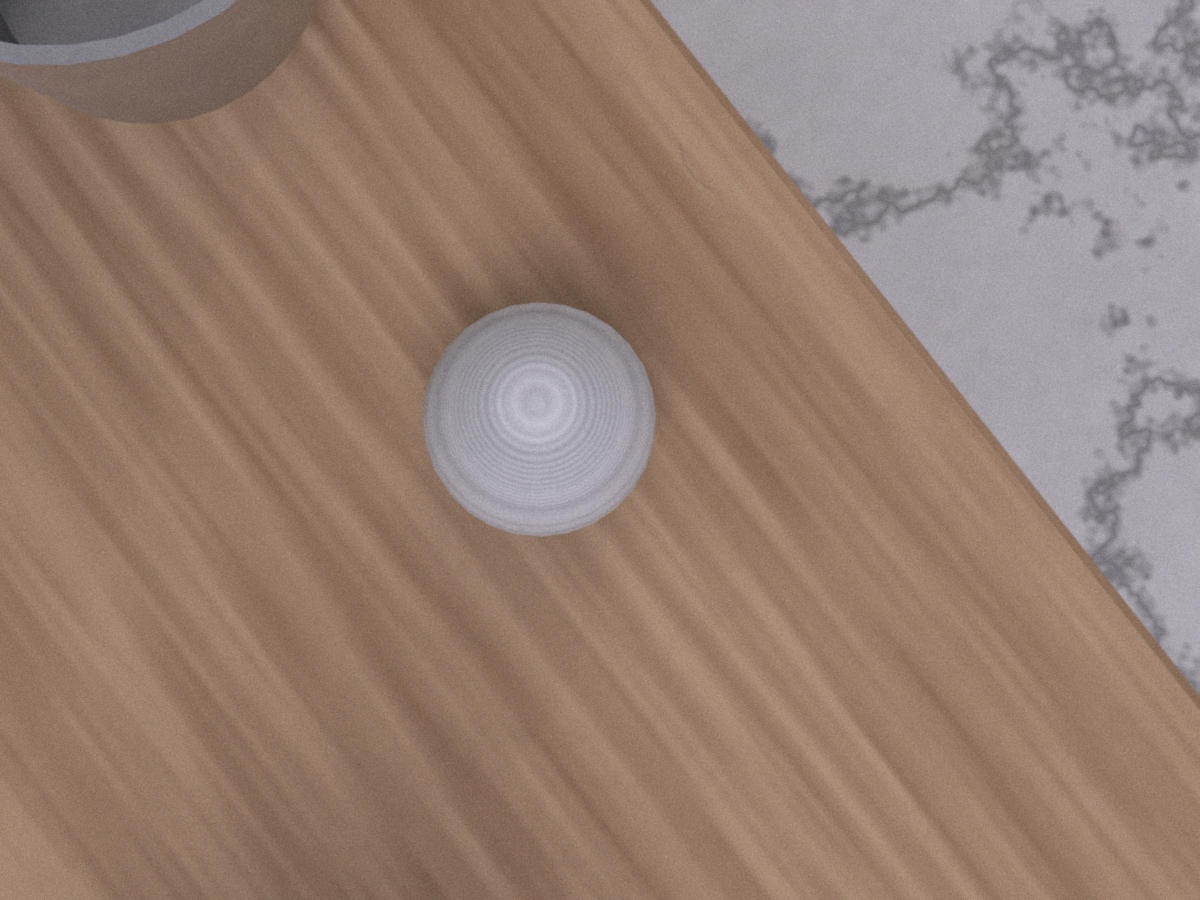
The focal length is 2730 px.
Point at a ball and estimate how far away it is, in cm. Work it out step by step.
Position in the image: (539, 419)
Edge pixels: (502, 529), (575, 309)
Apparent size = √((575 - 502)² + (529 - 309)²) = 232 px
Real size ≈ 3.9 cm
Distance from the camera = focal length · real size / apparent size = 2730 · 3.9 / 232 = 45.9 cm
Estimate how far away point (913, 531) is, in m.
0.483
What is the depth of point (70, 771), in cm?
47.8
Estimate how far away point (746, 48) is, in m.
1.358
